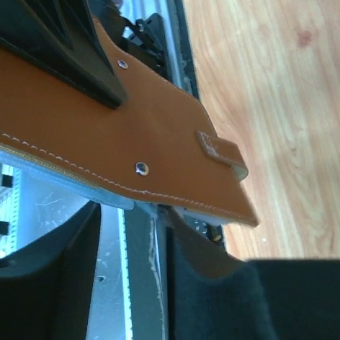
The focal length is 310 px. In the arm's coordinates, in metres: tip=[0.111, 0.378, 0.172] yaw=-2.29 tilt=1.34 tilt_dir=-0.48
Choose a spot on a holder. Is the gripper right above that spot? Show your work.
Holder: pixel (77, 124)
Spot straight below the gripper: (272, 239)
Error right in the picture ≈ 0.021 m, ignoring height (the point only appears left of the landing spot because of the viewpoint)
Error up in the picture ≈ 0.018 m
Picture right, in the arm's axes = (cos(yaw), sin(yaw)) = (cos(-2.29), sin(-2.29)) = (-0.659, -0.752)
Picture up, in the arm's axes = (-sin(yaw), cos(yaw)) = (0.752, -0.659)
Move = error right * picture right + error up * picture up = 0.021 * (-0.659, -0.752) + 0.018 * (0.752, -0.659) = (0.000, -0.028) m
Target = tip + move = (0.111, 0.378) + (0.000, -0.028) = (0.111, 0.350) m
Length of the move = sqrt(0.000^2 + (-0.028)^2) = 0.028 m
Lined up (within 0.02 m)? 0.028 >= 0.02, so no
